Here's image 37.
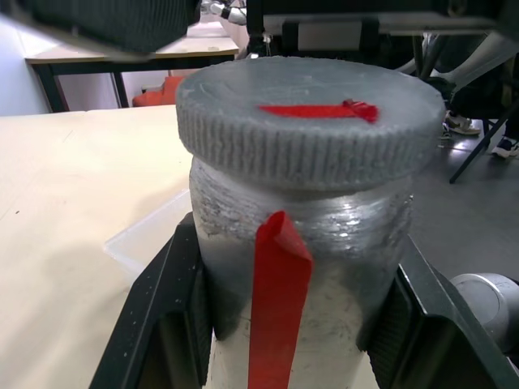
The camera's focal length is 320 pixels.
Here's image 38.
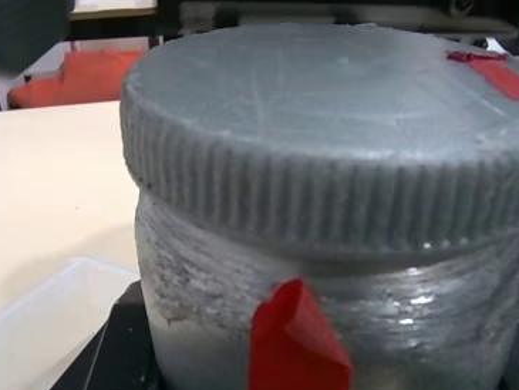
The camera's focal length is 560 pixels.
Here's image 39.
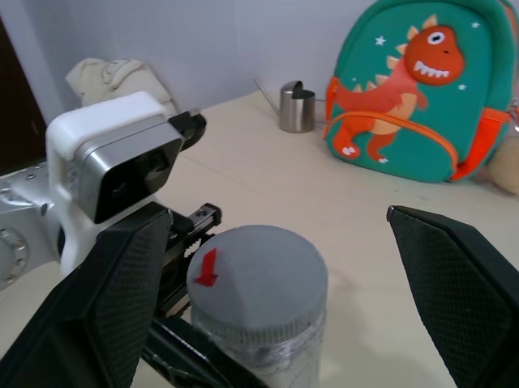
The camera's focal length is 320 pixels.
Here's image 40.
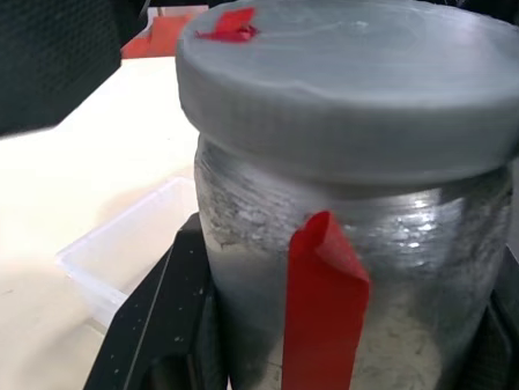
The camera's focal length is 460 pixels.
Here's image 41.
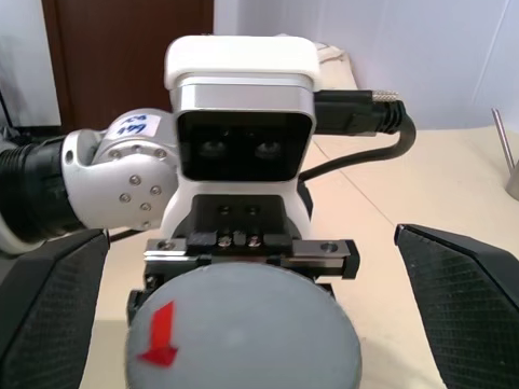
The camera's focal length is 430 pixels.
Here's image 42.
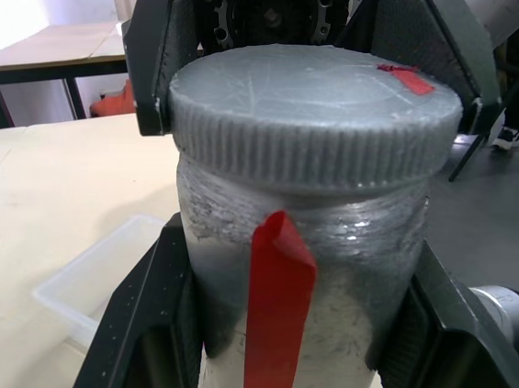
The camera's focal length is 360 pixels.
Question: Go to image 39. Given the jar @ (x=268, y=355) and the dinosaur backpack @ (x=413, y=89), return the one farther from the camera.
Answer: The dinosaur backpack

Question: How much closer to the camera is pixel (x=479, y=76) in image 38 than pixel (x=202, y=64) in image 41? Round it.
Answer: 5 centimetres

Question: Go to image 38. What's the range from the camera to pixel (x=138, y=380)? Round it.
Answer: 6 centimetres

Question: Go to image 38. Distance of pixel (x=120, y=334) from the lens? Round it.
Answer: 7 centimetres

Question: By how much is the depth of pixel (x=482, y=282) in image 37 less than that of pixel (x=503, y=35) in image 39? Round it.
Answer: 6 centimetres

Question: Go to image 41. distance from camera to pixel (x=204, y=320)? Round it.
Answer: 8 centimetres

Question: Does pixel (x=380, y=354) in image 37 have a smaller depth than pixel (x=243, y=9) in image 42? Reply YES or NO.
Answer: YES

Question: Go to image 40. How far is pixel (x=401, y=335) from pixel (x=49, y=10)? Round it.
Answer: 6 centimetres

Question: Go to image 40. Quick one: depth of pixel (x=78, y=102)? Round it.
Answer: 7 centimetres

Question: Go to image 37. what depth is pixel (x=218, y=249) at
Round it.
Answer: 6 centimetres

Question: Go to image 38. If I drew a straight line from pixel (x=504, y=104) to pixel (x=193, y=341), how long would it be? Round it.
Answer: 4 centimetres

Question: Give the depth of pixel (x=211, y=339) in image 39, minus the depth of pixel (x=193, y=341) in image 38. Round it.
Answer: 6 centimetres

